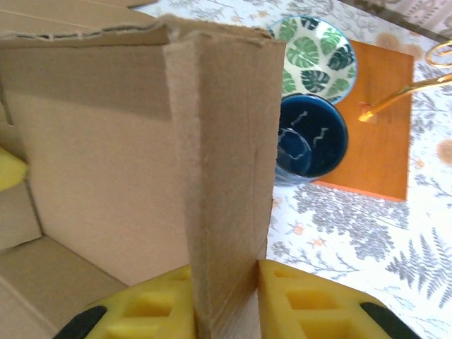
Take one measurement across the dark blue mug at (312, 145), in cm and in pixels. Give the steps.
Real size ≈ 9.0 cm
Endpoints: (310, 181), (315, 95)
Apparent size = √((315 − 310)² + (181 − 95)²) = 86 px
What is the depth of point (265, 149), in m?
0.081
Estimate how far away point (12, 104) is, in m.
0.177
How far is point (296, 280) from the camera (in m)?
0.075
